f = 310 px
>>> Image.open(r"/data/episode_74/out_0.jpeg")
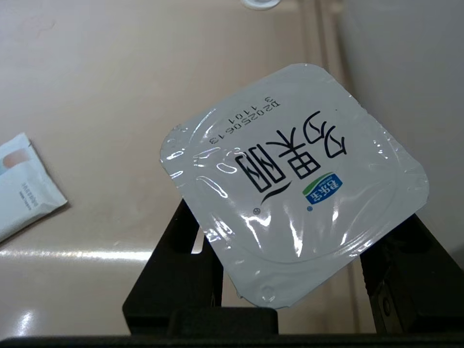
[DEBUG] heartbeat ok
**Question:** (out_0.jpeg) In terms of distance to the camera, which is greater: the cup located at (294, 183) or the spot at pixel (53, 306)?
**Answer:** the spot at pixel (53, 306)

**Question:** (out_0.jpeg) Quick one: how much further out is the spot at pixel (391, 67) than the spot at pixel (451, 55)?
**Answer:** about 0.076 metres

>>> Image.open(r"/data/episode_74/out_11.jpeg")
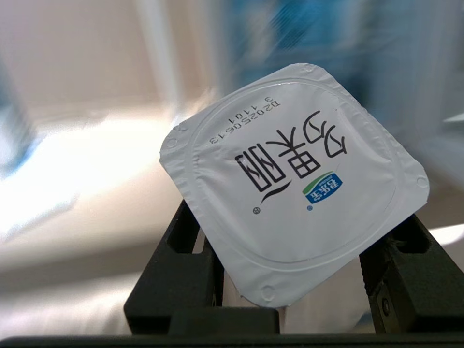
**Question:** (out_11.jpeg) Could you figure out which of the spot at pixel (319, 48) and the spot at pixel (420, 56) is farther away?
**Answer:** the spot at pixel (319, 48)

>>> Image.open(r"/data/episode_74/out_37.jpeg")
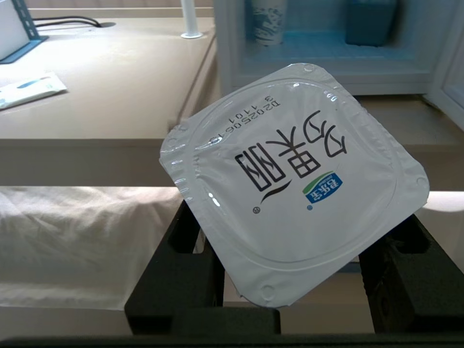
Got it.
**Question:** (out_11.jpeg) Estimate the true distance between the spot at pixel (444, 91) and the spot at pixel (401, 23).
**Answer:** about 0.147 metres

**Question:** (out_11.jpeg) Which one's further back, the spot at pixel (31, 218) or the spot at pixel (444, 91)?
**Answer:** the spot at pixel (31, 218)

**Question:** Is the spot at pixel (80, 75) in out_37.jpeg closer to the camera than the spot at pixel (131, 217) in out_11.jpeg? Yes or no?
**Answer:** no

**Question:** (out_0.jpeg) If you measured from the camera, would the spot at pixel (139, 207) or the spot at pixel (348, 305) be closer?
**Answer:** the spot at pixel (348, 305)

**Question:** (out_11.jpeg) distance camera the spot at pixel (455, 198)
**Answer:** about 0.502 metres

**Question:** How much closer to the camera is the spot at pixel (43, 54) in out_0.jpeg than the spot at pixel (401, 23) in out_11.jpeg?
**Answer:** 0.117 metres

